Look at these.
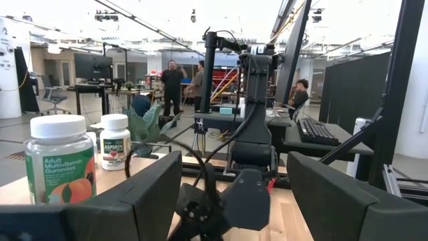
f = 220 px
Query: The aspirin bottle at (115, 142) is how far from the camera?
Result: 373 millimetres
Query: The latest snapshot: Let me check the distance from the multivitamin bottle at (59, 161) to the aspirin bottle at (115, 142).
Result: 151 millimetres
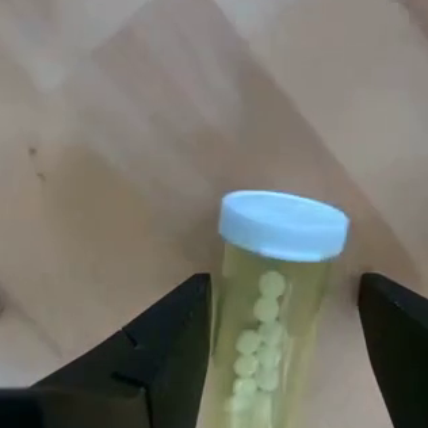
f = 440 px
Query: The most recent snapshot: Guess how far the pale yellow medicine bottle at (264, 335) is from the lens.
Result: 102 millimetres
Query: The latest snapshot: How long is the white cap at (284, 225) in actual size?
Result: 28 millimetres
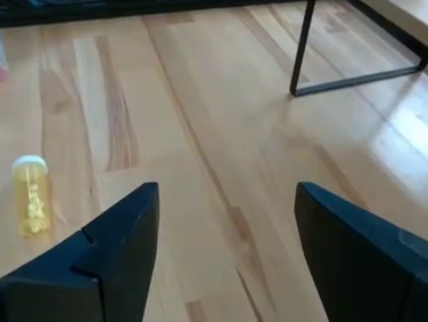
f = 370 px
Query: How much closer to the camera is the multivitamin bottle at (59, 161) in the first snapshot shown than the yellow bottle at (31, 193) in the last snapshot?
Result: 74 millimetres
